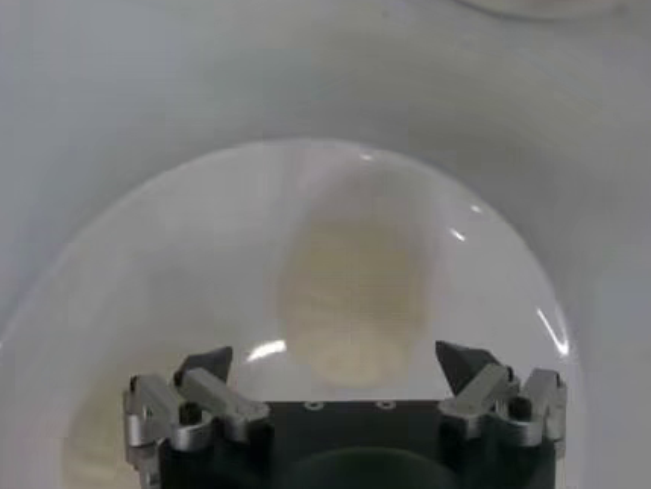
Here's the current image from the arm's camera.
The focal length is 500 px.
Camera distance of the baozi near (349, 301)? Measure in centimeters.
Around 27.2 centimeters.
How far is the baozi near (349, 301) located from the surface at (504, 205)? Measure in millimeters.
Around 112 millimeters.
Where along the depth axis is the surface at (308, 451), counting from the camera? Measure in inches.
Around 5.5 inches.
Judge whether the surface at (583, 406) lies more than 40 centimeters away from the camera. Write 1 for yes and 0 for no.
0
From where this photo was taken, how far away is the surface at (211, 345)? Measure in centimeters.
Around 25.6 centimeters.
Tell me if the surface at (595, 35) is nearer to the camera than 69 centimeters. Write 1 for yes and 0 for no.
1
